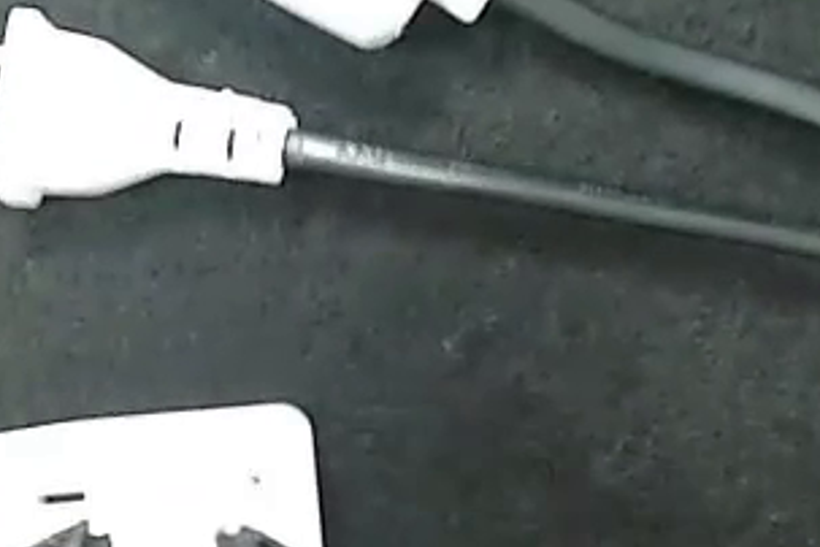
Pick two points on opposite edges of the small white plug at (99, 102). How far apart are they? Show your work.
Actual span ≈ 2.0 cm
Edge pixels: (63, 197), (120, 50)
Span in pixels = sqrt((120 - 63)^2 + (197 - 50)^2) = 158 px
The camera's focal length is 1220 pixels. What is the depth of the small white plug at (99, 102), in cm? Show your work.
Depth = focal length * actual span / span in pixels = 1220 * 2.0 / 158 = 15.4 cm
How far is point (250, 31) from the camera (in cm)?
16.2
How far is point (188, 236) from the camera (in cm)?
16.3
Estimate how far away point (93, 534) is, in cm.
13.3
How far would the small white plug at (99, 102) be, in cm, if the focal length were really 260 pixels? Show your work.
Depth = focal length * actual span / span in pixels = 260 * 2.0 / 158 = 3.3 cm
